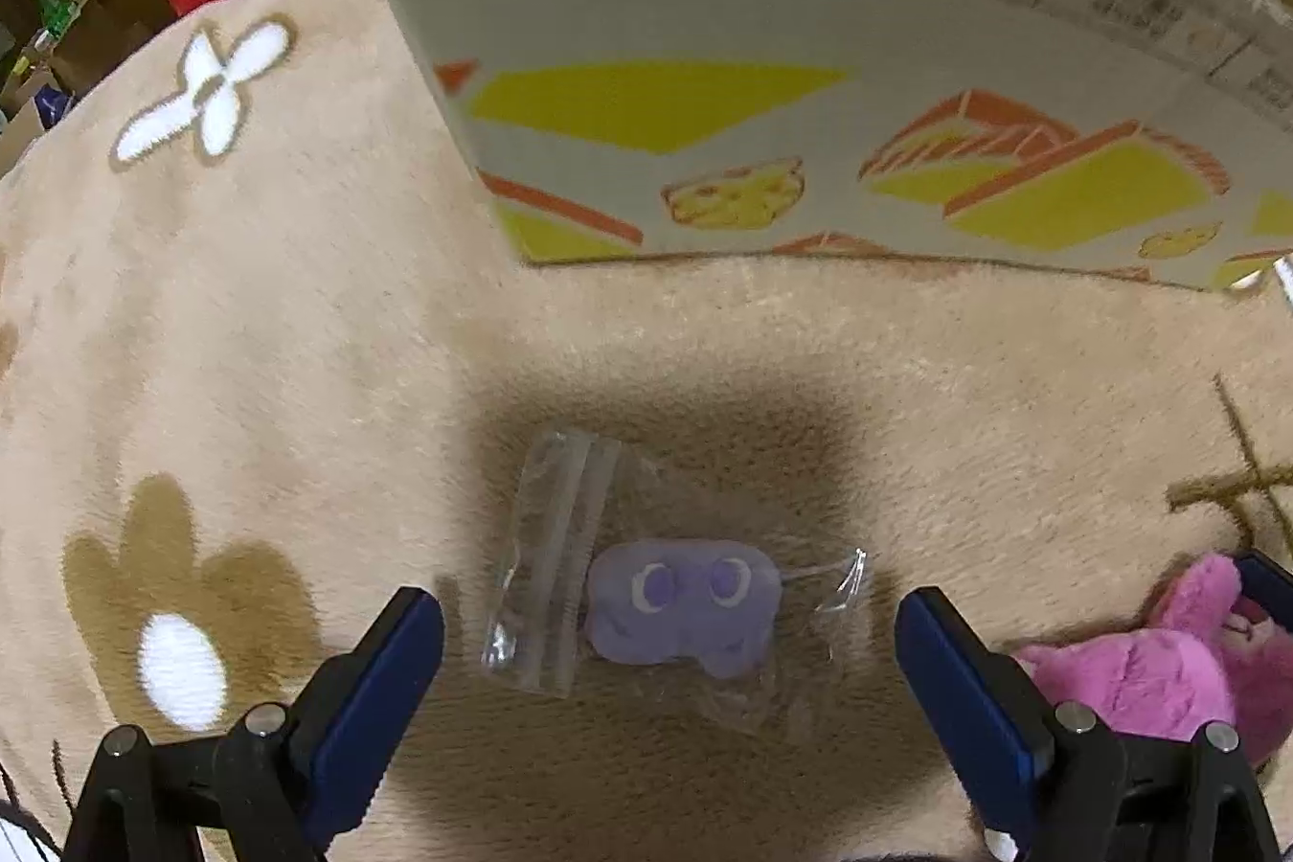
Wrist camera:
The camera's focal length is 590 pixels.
Nearer to camera: the tan rug located at x=198, y=340, or the bear located at x=1147, y=682?
The bear
What is the length of the small lilac plush located at x=683, y=594 at its widest or tallest, whichever is longer? Report lengths in cm.
4.1 centimetres
Could you estimate how far the small lilac plush located at x=683, y=594 is from the camera? Report lengths in cm.
11.5 centimetres
